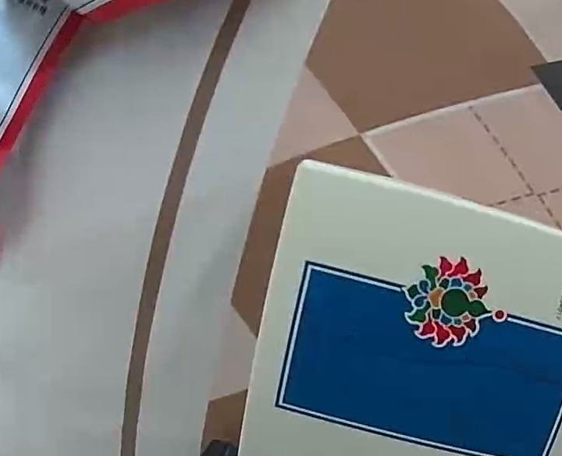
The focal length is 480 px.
3D distance between the spot at [260, 417] and the spot at [353, 106]: 7.2 cm
distance between the spot at [375, 365] and the spot at [485, 174]: 4.7 cm
3D distance between the spot at [291, 332] and the spot at [368, 49]: 6.5 cm
depth at the spot at [348, 30]: 10.3 cm
camera range to the spot at [291, 332]: 9.6 cm
